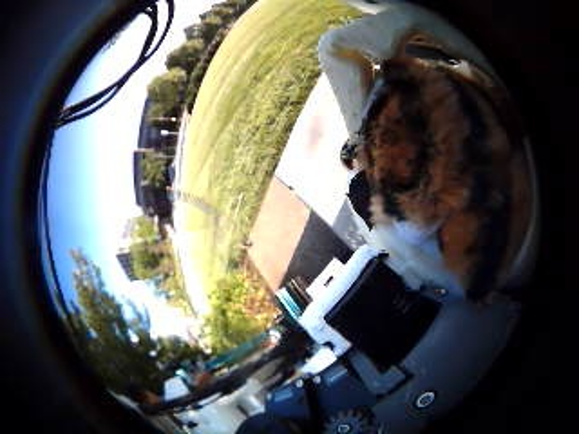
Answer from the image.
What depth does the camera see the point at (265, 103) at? Around 1.48 m
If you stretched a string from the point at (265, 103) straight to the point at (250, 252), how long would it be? Around 2.14 m
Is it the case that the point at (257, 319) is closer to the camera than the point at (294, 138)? No
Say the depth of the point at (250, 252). Around 2.05 m
